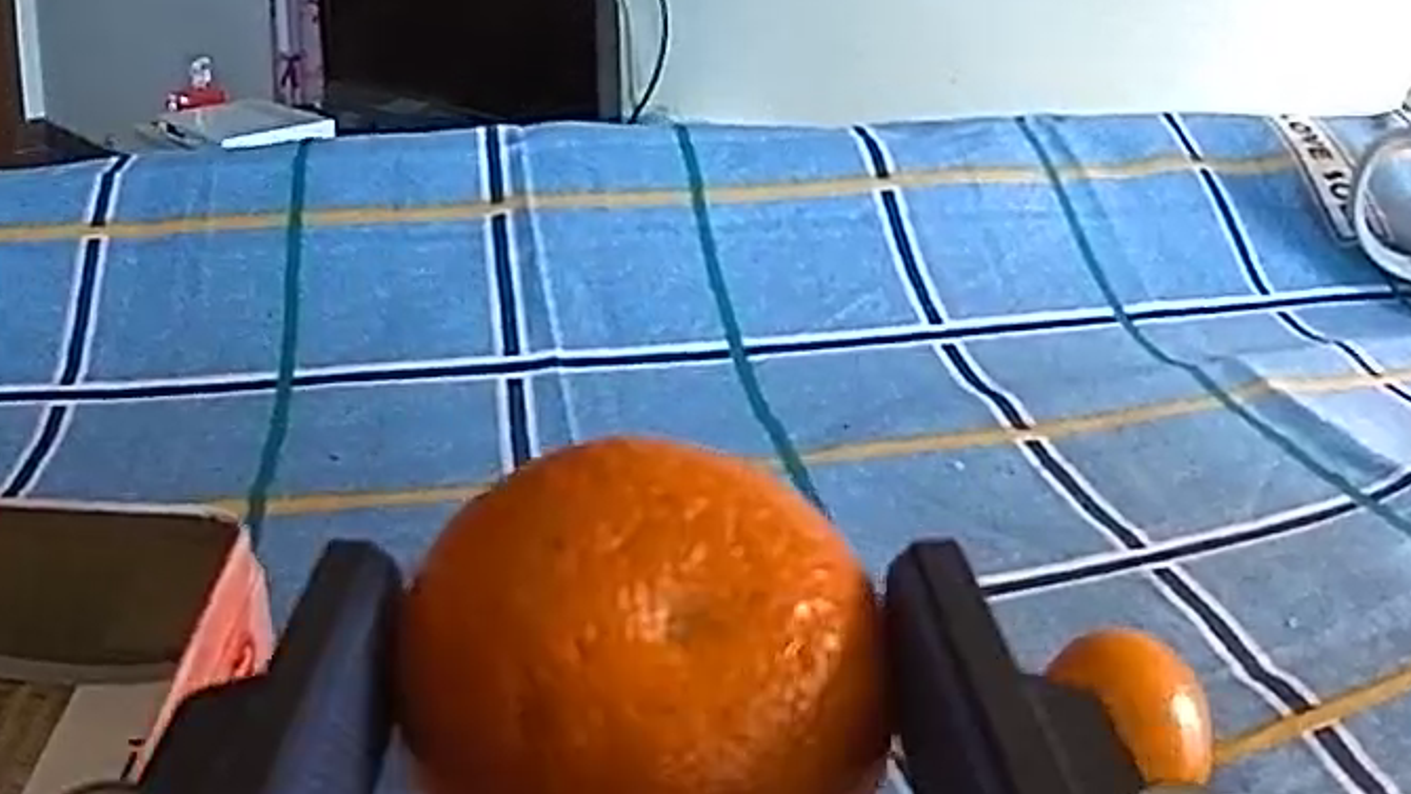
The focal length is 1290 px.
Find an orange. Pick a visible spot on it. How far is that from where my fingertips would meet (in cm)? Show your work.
Where the fingertips would meet: pixel (637, 582), depth ≈ 13.1 cm
Orange: pixel (634, 645), depth ≈ 10.1 cm
Forward = object depth − fingertip depth = 10.1 − 13.1 = -3.0 cm
Right of the fingertips ≈ 0.0 cm
Down from the fingertips ≈ -0.2 cm
Total distance = √(forward² + right² + down²) = √((-3.0)² + 0.0² + (-0.2)²) = 3.0 cm
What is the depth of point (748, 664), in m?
0.102
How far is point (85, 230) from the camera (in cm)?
46.1
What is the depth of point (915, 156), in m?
0.529
